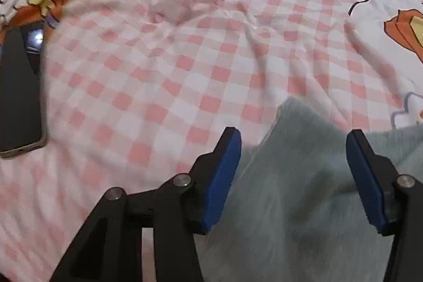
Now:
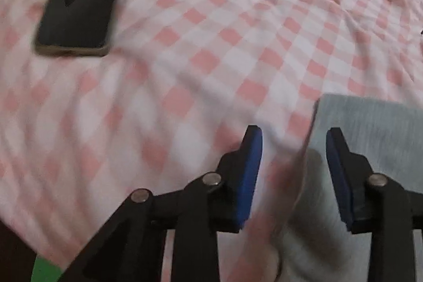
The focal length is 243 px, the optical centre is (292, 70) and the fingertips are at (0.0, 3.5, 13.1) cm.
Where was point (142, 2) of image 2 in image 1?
[58, 88]
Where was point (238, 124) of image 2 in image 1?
[135, 185]
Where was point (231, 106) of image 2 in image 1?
[125, 171]
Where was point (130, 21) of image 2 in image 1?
[53, 109]
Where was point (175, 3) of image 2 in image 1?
[81, 80]
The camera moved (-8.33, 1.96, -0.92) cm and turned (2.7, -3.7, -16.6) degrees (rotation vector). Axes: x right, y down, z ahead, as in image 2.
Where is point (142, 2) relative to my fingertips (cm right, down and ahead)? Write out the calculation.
Same point in image 1: (58, 88)
Lens distortion: too large to triangulate
Depth ≈ 17.6 cm
Right of the camera ≈ -13.0 cm
Down from the camera ≈ -5.9 cm
Offset = (right, down, depth) - fingertips = (-13.0, -5.9, 17.6) - (0.0, 3.5, 13.1) = (-13.0, -9.4, 4.5) cm
Would closing now pinch that exact spot? no
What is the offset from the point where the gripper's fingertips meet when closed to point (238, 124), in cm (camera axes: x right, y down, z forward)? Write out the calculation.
Same point in image 1: (135, 185)
Lens distortion: too large to triangulate
Depth ≈ 13.7 cm
Right of the camera = (x - centre x) × depth / focal length = (238 - 292) × 13.7 / 243 = -3.0 cm
Down from the camera = (y - centre y) × depth / focal length = (124 - 70) × 13.7 / 243 = 3.0 cm
Offset = (right, down, depth) - fingertips = (-3.0, 3.0, 13.7) - (0.0, 3.5, 13.1) = (-3.0, -0.5, 0.6) cm
Would closing now pinch that exact spot? maybe
